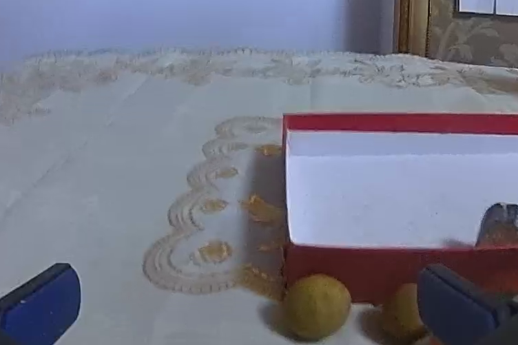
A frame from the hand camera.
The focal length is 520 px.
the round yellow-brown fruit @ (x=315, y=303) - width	3.0 cm
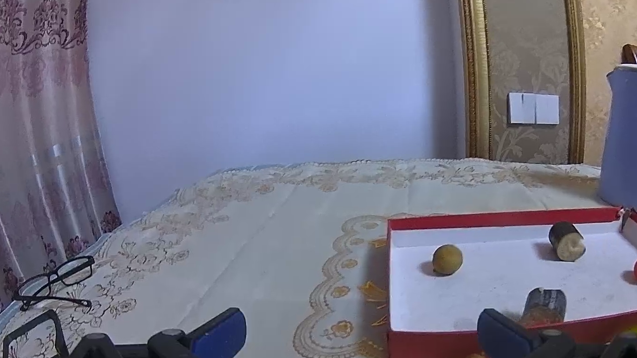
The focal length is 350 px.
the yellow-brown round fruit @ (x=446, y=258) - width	3.0 cm
